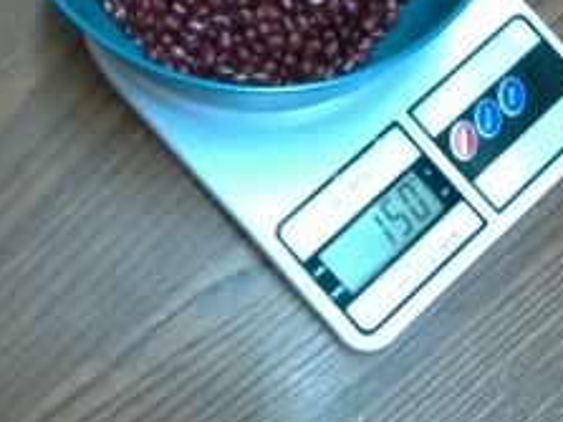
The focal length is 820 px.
Prompt: Under 600 mm from the camera, the surface at (349, 155)? True or false?
Response: True.

Prompt: For this image, determine the depth of the surface at (453, 173). Answer in millimetres. A rough figure will do.
Response: ~329 mm.

Prompt: depth of the surface at (278, 329)
Answer in millimetres. A rough figure will do.
Response: ~329 mm.

Prompt: Give the depth of the surface at (140, 269) relative to the camera. Answer in millimetres. A rough figure will do.
Response: ~333 mm.

